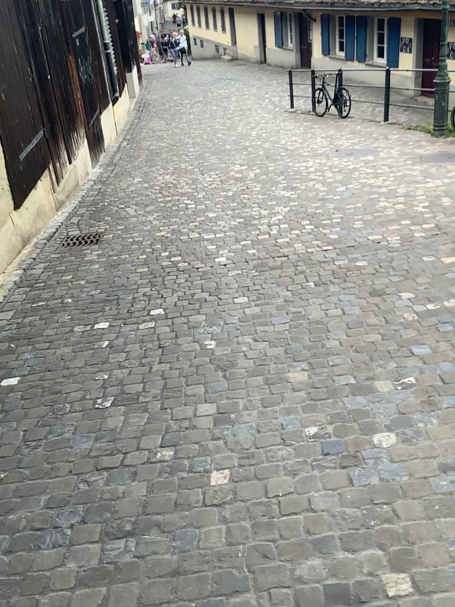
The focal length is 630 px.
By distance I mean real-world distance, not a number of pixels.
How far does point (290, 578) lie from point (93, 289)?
10.1 ft

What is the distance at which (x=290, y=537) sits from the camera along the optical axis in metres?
2.04

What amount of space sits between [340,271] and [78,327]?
5.77 feet

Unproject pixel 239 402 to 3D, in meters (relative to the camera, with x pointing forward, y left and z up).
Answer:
(2.89, -0.06, -0.45)

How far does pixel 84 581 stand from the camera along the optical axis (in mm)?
1988

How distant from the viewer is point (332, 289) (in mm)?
4008

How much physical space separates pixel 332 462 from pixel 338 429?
0.23 meters

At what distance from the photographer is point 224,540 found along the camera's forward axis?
6.80ft

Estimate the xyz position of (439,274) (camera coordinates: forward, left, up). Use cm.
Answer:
(399, -135, 19)

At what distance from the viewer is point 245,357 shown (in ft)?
10.9

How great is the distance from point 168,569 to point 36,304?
2.83 m

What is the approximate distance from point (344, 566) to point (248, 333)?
1804 millimetres

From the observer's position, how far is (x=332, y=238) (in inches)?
192

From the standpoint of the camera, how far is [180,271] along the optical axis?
15.5 feet

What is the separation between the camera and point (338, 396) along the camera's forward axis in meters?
2.82

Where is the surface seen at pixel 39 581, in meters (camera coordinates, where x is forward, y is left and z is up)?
(2.01, 0.58, -0.86)

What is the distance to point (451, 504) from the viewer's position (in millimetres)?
2065
